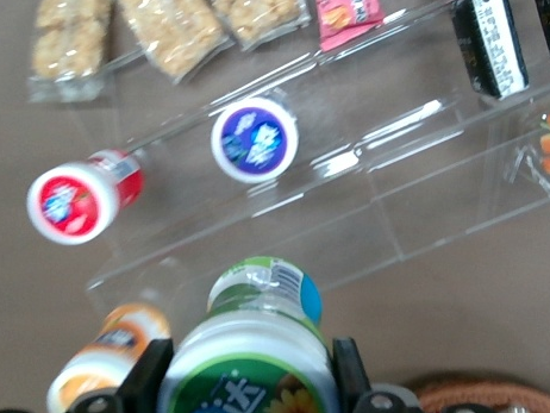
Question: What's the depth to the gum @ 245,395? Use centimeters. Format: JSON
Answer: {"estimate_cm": 12.9}

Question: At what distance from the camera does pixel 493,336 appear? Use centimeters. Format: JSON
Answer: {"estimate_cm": 51.0}

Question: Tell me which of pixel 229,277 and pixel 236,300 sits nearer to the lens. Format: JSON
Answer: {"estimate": "pixel 236,300"}

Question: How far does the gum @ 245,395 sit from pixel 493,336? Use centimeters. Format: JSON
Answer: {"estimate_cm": 46.7}

